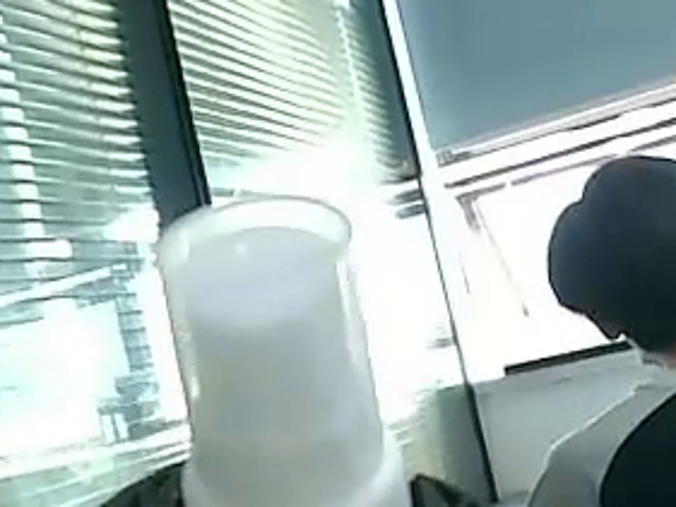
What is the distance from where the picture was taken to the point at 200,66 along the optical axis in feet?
4.811

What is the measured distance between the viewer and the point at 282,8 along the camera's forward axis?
1682 millimetres

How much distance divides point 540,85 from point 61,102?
1.126 meters

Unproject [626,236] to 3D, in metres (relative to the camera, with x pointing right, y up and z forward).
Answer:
(0.259, 0.015, 0.977)

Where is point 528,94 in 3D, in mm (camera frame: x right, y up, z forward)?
(363, 302, 2096)

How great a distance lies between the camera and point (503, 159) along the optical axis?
217.3 cm

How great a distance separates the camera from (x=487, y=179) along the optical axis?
2.187 meters

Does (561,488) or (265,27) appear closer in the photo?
(561,488)

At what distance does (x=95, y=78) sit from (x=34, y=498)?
1.615ft

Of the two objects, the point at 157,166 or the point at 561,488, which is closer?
the point at 561,488

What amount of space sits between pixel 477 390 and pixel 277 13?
2.790 feet

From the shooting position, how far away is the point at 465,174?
7.180 feet

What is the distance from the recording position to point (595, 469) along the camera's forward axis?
0.957 meters

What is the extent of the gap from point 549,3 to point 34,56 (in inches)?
46.41

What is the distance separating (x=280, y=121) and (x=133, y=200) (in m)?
0.389

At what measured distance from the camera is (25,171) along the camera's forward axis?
1.142 meters

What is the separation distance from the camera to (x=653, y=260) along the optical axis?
37.98 inches

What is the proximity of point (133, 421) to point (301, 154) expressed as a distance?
1.919 ft

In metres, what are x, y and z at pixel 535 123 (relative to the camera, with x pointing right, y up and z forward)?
(0.376, 0.247, 2.088)

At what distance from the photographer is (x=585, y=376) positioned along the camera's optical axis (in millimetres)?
2048
